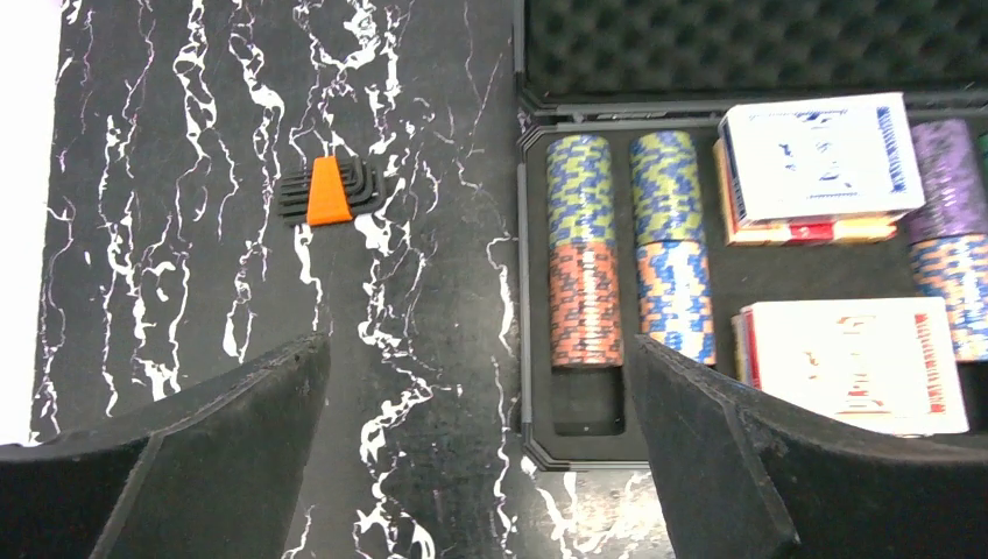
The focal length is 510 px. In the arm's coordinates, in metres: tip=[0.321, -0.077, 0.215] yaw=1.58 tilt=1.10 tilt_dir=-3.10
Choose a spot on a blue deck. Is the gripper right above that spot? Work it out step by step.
Blue deck: at (817, 157)
Spot straight below the gripper: (497, 375)
Offset right in the picture ≈ 0.176 m
Offset up in the picture ≈ 0.111 m
Picture right, in the arm's axes = (cos(yaw), sin(yaw)) = (cos(1.58), sin(1.58)) = (-0.009, 1.000)
Picture up, in the arm's axes = (-sin(yaw), cos(yaw)) = (-1.000, -0.009)
Move = offset right × picture right + offset up × picture up = 0.176 × (-0.009, 1.000) + 0.111 × (-1.000, -0.009) = (-0.113, 0.175) m
New position = tip + move = (0.321, -0.077) + (-0.113, 0.175) = (0.208, 0.098) m
Distance to move = √((-0.113)² + 0.175²) = 0.208 m
Lined up (within 0.02 m)? 0.208 ≥ 0.02, so no
